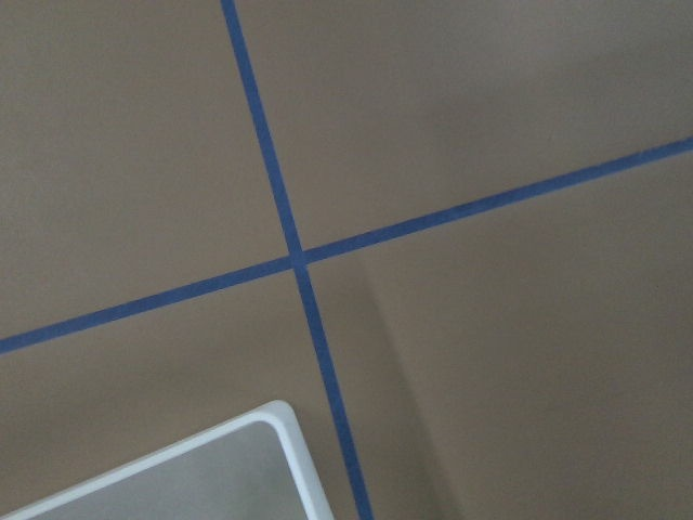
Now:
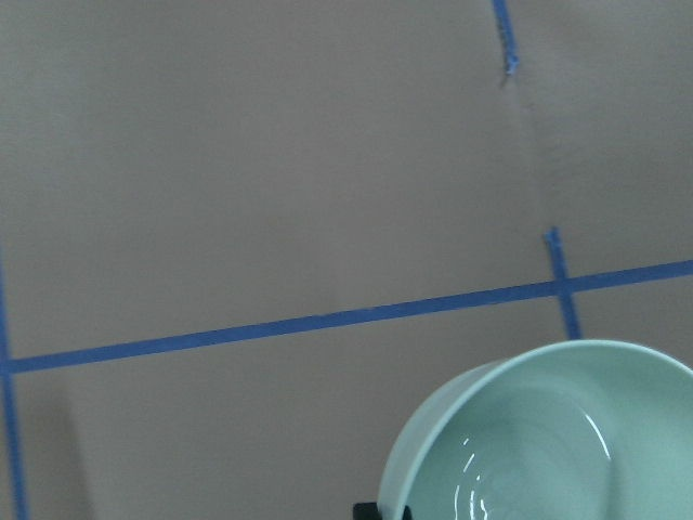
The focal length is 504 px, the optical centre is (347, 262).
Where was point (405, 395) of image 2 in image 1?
out of view
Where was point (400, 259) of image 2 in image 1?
out of view
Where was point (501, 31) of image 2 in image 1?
out of view
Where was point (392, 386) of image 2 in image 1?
out of view
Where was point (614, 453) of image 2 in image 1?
out of view
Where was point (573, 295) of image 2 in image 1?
out of view
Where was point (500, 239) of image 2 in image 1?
out of view
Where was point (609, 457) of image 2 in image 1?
out of view
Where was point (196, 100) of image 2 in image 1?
out of view
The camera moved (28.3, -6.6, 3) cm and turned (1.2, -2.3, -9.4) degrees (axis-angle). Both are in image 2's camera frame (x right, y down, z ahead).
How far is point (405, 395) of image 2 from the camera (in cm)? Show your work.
Match in image 1: out of view, so can't triangulate
Depth by eye ≈ 32.9 cm
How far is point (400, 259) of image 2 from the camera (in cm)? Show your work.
Match in image 1: out of view, so can't triangulate
Depth by eye ≈ 34.0 cm
